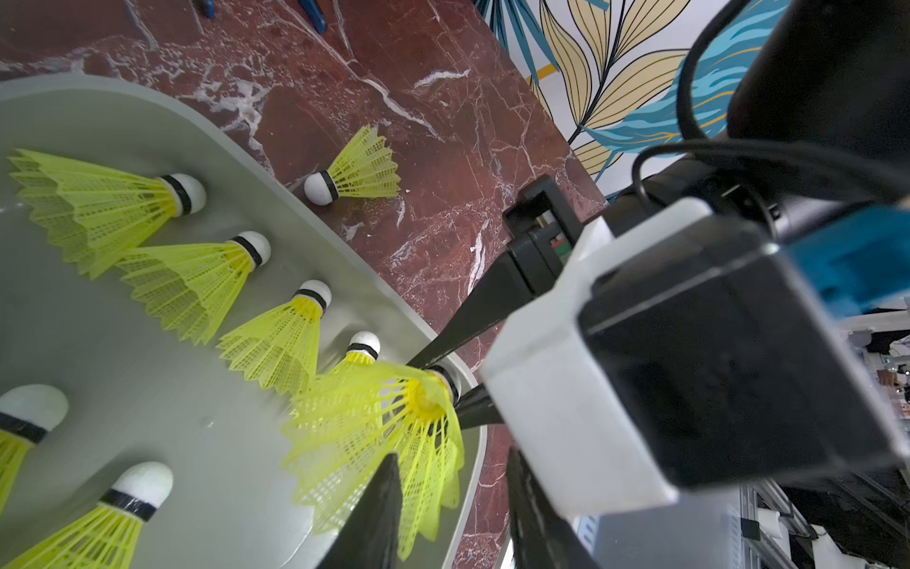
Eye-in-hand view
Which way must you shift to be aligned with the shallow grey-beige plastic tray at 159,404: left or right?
Left
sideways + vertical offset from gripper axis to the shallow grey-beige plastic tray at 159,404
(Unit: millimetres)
Left by 187mm and down by 67mm
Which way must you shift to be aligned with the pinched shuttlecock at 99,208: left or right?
Left
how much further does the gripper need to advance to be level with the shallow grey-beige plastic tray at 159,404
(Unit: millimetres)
Approximately 85mm
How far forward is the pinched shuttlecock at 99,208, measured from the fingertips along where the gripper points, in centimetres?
Approximately 11cm
